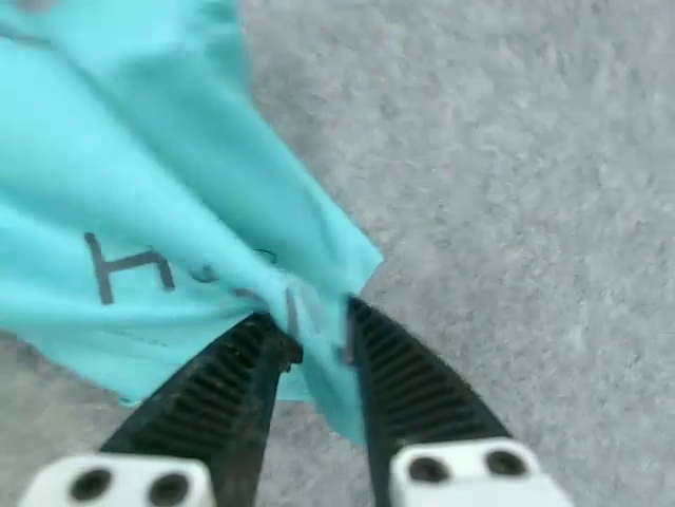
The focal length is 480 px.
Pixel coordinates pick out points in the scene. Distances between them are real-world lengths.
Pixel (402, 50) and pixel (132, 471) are 0.171 m apart.
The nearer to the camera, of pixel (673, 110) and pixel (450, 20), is pixel (450, 20).
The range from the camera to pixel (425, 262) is 0.212 m.
